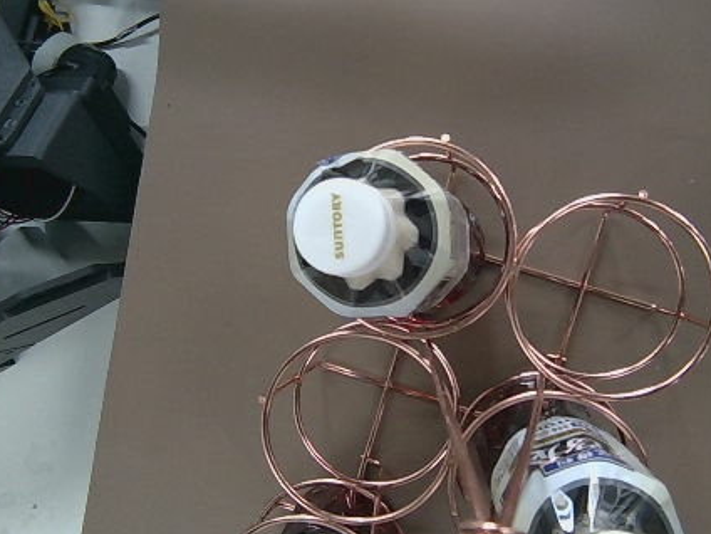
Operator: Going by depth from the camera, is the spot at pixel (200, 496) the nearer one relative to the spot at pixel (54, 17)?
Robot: Yes
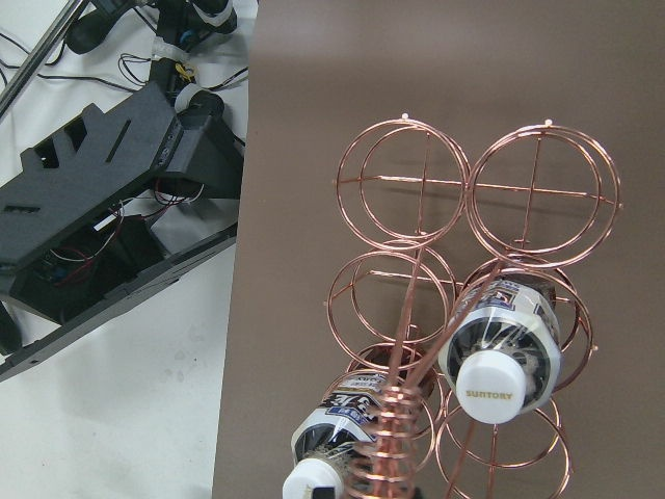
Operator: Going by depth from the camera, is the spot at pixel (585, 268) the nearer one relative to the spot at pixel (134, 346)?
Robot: Yes
